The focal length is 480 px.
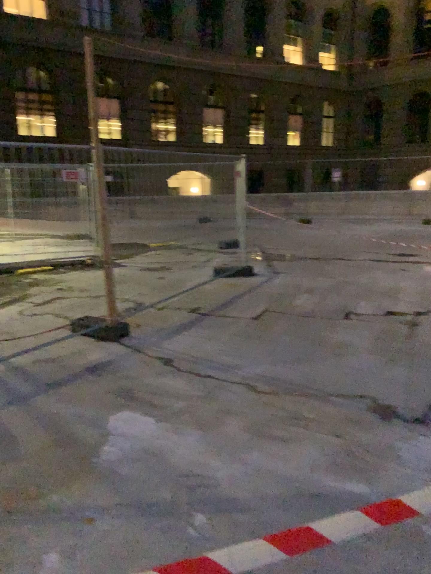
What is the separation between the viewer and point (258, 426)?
10.4 ft

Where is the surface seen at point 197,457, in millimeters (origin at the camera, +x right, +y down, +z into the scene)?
(-100, 1044, 2812)

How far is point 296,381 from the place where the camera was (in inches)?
151

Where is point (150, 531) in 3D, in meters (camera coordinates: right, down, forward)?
(-0.30, 1.17, 2.22)

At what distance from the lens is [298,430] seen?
10.1 ft

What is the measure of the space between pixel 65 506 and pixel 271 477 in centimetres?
109

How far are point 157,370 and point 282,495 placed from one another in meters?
1.92

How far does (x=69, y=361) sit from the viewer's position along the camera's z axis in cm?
433

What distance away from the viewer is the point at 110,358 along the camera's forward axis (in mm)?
4367

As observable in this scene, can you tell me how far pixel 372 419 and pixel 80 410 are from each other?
203 centimetres

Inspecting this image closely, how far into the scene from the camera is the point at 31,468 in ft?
9.02

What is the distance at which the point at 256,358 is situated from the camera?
4.34 metres

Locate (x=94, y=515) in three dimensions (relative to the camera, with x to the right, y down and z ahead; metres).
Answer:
(-0.59, 1.15, 2.34)

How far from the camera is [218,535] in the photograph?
218 cm

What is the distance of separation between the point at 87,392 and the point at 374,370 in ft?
7.70

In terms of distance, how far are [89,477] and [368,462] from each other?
1.57 metres

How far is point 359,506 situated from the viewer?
2338 mm
